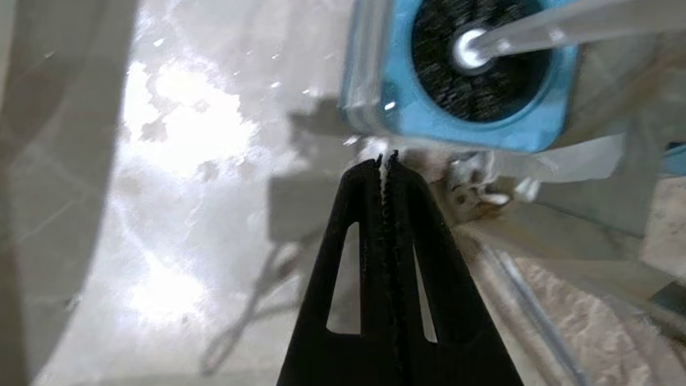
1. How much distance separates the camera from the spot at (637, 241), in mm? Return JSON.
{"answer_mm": 242}
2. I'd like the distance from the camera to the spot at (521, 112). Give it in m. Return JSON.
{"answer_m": 0.28}
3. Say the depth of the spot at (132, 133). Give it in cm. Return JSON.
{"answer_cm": 41}
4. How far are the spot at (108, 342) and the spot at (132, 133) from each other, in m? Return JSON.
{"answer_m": 0.18}
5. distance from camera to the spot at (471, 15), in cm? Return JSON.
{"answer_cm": 28}
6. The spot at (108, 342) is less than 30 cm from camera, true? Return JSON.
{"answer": false}
